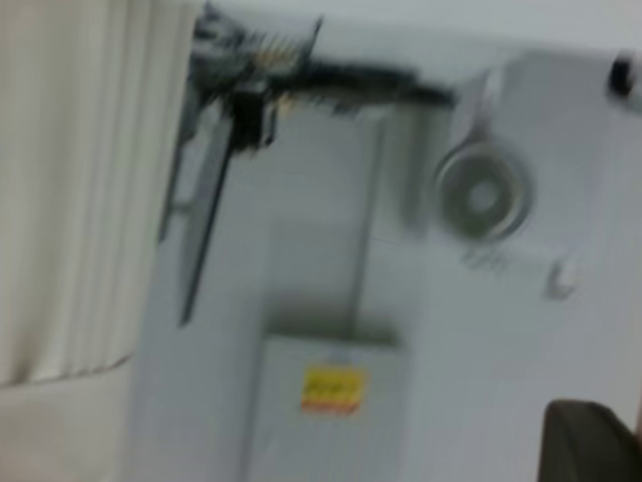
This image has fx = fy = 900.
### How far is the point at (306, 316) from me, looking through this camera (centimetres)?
283.8 cm

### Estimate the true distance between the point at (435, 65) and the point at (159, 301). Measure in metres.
1.676 m

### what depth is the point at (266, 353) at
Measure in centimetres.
283.5 cm

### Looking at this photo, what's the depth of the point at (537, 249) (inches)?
107.8 in

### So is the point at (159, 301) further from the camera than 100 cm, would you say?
yes

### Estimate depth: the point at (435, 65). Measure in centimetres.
135.0 cm

